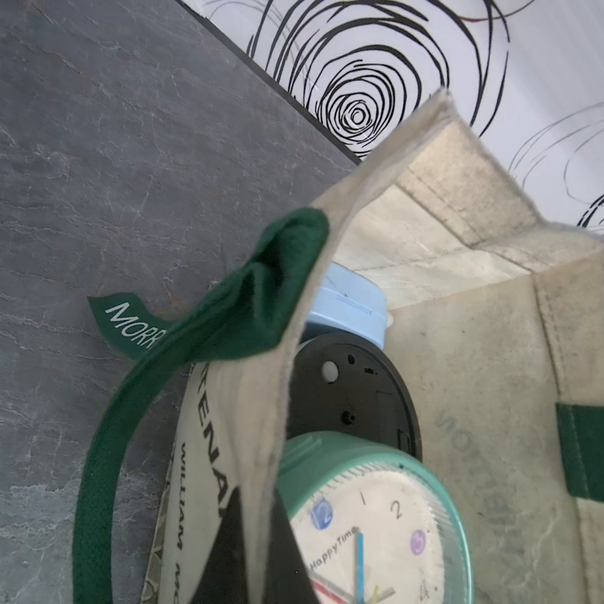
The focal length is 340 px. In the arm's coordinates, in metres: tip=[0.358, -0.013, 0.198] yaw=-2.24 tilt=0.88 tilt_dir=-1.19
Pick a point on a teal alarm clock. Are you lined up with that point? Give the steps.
Teal alarm clock: pixel (375, 519)
Spot straight below the gripper: (124, 438)
Offset right in the image ≈ 0.076 m
Offset up in the image ≈ -0.022 m
Image right, in the arm's axes = (cos(yaw), sin(yaw)) = (cos(-2.24), sin(-2.24)) = (-0.620, -0.784)
Image up, in the arm's axes = (-sin(yaw), cos(yaw)) = (0.784, -0.620)
Move = offset right × image right + offset up × image up = 0.076 × (-0.620, -0.784) + (-0.022) × (0.784, -0.620) = (-0.064, -0.046) m
New position = tip + move = (0.358, -0.013) + (-0.064, -0.046) = (0.294, -0.059) m
Distance to move = √((-0.064)² + (-0.046)²) = 0.079 m
Lined up (within 0.02 m)? 0.079 ≥ 0.02, so no
